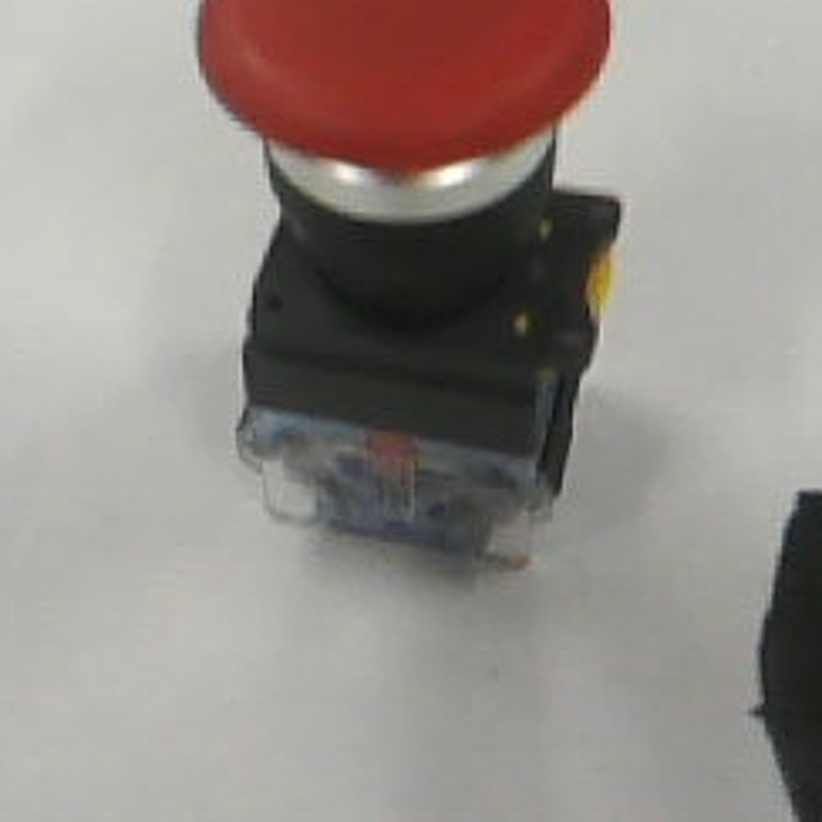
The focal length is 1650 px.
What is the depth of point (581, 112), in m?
0.238
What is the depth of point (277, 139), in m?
0.127
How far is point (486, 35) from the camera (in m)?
0.127
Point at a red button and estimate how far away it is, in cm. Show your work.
Position in the image: (402, 25)
Opposite edges: (200, 26), (608, 26)
Size in pixels = 608 - 200 = 408 px
Real size: about 3.2 cm
Depth = focal length * real size / size in pixels = 1650 * 3.2 / 408 = 12.9 cm
